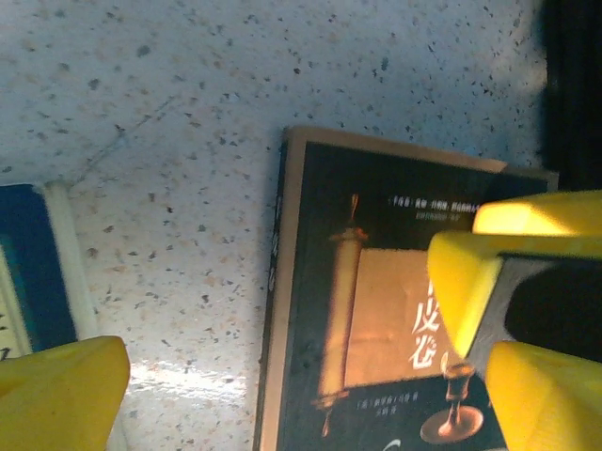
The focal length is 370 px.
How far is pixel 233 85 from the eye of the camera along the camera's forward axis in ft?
0.430

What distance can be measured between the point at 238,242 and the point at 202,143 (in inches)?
1.52

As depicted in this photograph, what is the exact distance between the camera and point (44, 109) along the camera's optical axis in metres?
0.109

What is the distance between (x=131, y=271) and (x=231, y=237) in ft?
0.120

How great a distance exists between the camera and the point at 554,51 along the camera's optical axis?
191 mm

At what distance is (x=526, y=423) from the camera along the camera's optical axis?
78mm

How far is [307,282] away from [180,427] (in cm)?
7.4

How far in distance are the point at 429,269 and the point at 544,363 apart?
0.203 ft

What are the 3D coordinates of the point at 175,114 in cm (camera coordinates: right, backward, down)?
(-4.3, -12.4, -3.8)

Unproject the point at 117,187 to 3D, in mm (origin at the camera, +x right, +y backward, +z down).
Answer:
(-61, -120, -12)

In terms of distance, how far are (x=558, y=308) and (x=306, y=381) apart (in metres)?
0.092

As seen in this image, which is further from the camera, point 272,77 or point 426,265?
point 426,265

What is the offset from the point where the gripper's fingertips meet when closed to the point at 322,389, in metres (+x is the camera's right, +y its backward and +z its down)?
(0.007, -0.054, 0.032)

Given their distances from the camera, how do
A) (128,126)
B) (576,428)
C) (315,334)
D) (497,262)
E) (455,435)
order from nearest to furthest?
(576,428)
(497,262)
(128,126)
(315,334)
(455,435)

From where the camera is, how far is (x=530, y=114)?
19.6cm

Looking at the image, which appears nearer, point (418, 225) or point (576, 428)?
point (576, 428)

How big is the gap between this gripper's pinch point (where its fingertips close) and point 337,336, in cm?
5.6

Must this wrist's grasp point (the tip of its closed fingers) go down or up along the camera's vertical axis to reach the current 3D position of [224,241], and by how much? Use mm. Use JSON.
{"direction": "up", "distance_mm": 28}

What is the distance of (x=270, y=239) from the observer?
14.4 centimetres

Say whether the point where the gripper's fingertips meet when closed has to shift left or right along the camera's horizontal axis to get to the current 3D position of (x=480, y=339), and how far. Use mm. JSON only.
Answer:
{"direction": "right", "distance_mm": 51}

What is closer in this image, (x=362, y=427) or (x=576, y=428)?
(x=576, y=428)

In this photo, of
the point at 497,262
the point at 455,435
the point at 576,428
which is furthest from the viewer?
the point at 455,435

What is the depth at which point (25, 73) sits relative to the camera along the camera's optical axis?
0.349 feet

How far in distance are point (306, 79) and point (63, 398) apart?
125mm

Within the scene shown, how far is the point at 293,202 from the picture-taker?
13.2cm

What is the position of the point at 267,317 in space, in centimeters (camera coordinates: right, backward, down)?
(-1.3, -14.2, 3.6)

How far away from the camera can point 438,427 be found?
0.177 metres
